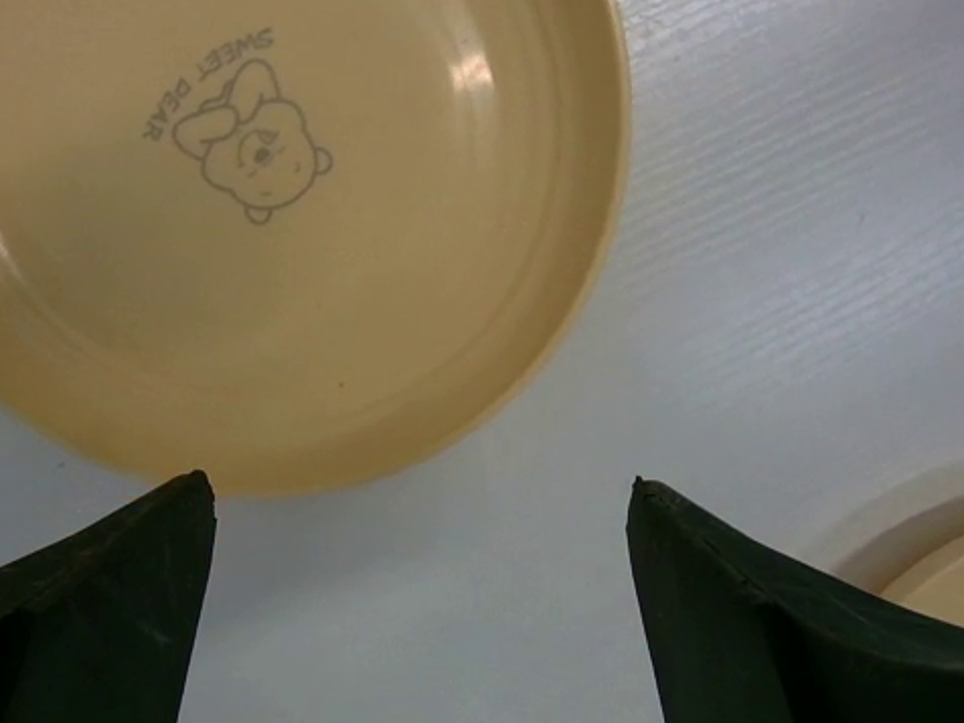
What is the distance that the fingertips are from the yellow-orange plate @ 244,195 in inches? About 4.7 in.
